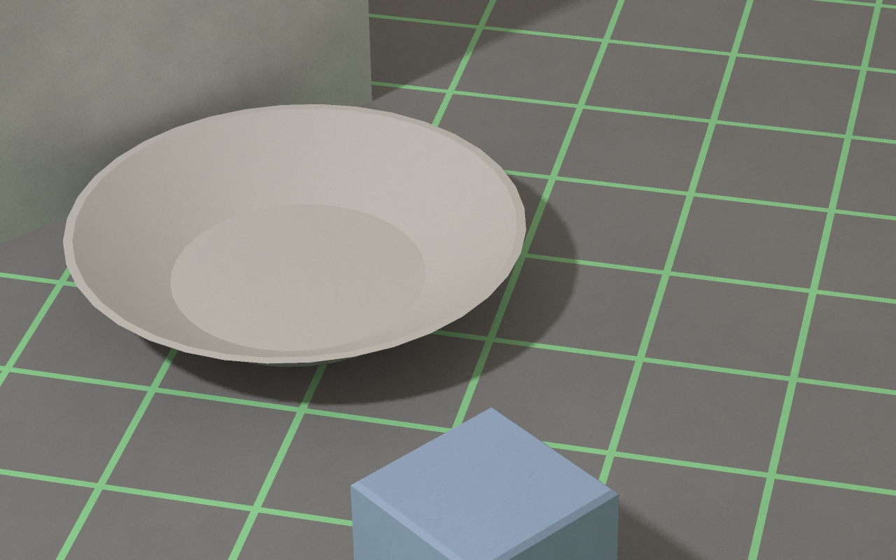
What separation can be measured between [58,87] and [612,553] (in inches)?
10.84

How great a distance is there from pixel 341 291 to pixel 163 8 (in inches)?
4.57

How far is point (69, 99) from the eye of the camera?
891 mm

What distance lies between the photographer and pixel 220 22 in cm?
91.4

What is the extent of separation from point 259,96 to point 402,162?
0.06m

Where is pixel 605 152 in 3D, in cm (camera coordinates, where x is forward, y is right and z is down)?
(94.3, 5.6, -4.5)

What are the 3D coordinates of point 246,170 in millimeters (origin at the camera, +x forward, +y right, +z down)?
(915, -69, -38)

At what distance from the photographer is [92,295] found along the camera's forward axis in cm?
83.6

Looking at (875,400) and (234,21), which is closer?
(875,400)

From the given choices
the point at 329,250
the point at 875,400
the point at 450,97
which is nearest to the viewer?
the point at 875,400

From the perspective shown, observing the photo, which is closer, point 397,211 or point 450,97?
point 397,211

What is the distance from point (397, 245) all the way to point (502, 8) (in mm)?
170

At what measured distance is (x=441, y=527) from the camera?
700 millimetres

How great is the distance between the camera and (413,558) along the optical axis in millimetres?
707

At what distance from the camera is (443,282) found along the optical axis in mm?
866

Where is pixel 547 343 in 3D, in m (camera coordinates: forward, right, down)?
(0.851, 0.032, 0.020)

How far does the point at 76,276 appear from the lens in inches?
33.24

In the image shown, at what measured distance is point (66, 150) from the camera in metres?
0.90

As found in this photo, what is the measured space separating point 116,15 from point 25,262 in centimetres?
8.8

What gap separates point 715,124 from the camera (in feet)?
3.14

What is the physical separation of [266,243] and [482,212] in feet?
0.24

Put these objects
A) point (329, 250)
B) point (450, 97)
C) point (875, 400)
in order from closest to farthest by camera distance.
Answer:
point (875, 400), point (329, 250), point (450, 97)

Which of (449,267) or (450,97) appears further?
(450,97)
